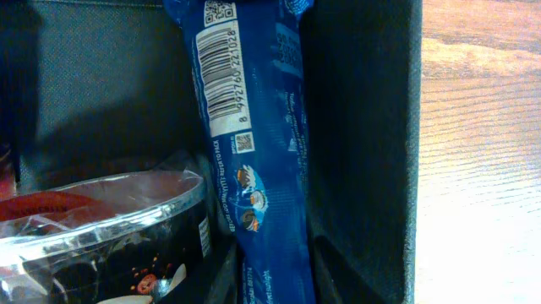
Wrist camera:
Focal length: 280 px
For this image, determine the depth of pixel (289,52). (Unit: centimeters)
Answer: 9.0 cm
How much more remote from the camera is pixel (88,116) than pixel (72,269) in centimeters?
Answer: 4.0 cm
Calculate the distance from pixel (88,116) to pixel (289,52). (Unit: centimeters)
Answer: 8.7 cm
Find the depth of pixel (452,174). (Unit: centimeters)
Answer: 18.1 cm
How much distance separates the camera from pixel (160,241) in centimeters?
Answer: 8.5 cm
